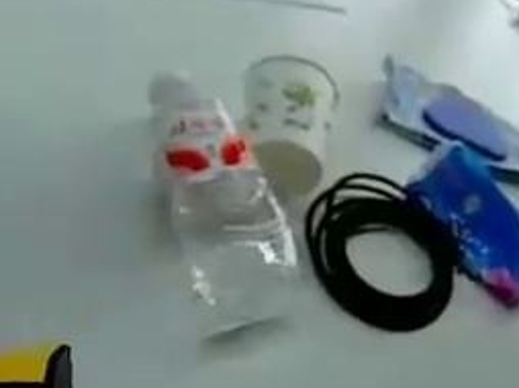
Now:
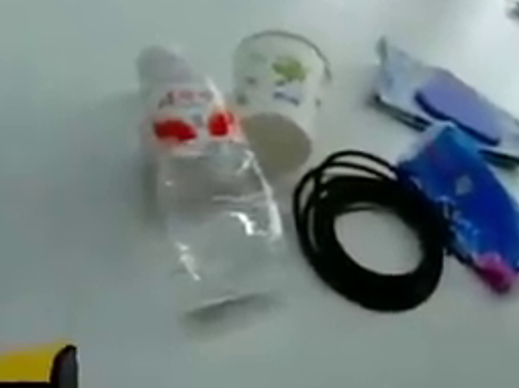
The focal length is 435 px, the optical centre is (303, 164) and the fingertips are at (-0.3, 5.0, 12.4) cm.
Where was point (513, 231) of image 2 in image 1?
out of view
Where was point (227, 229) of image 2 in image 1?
[244, 257]
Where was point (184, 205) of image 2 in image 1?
[198, 232]
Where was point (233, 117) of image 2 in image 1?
[245, 144]
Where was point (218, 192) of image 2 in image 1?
[232, 222]
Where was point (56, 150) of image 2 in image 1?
[67, 177]
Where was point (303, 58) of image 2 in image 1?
[312, 82]
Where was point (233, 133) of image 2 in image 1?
[246, 160]
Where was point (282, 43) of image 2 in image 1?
[292, 68]
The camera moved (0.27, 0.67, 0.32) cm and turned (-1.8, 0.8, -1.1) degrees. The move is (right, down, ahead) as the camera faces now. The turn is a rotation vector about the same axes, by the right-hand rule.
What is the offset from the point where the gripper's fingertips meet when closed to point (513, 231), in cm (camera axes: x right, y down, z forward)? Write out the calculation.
Same point in image 1: out of view, so can't triangulate
Depth by eye ≈ 30.6 cm
Right of the camera ≈ 16.3 cm
Down from the camera ≈ 5.2 cm
Offset = (right, down, depth) - fingertips = (16.3, 5.2, 30.6) - (-0.3, 5.0, 12.4) = (16.6, 0.2, 18.2) cm
Is that point where the fingertips would close? no
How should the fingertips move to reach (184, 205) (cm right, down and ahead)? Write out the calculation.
Same point in image 1: (198, 232)
Lens distortion: too large to triangulate
Depth by eye ≈ 22.5 cm
Right of the camera ≈ -6.3 cm
Down from the camera ≈ 2.2 cm
Offset = (right, down, depth) - fingertips = (-6.3, 2.2, 22.5) - (-0.3, 5.0, 12.4) = (-6.0, -2.8, 10.1) cm
Is that point where the fingertips would close? no
